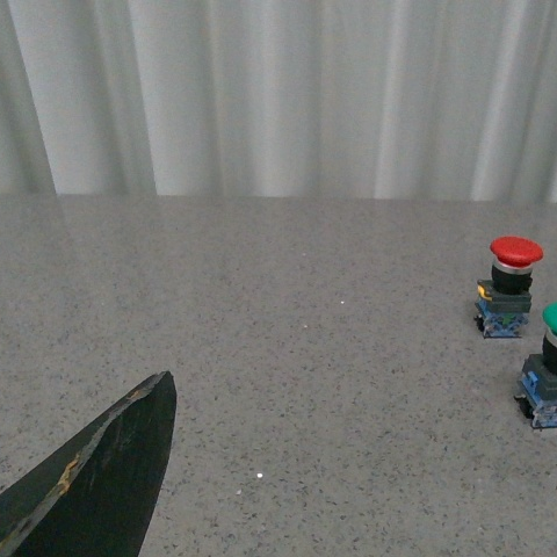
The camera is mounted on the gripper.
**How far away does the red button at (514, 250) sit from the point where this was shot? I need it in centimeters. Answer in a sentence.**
Measured from the camera, the red button at (514, 250) is 34.2 cm away.

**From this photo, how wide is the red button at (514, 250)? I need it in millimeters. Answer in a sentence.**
In reality, the red button at (514, 250) is 34 mm wide.

